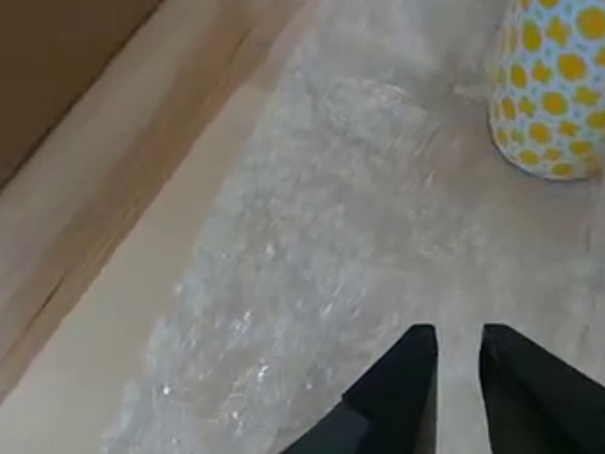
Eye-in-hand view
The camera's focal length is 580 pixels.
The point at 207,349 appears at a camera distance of 23cm.
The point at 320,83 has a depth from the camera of 30cm.
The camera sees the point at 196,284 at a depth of 24cm.
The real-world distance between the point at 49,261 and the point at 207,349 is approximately 7cm.
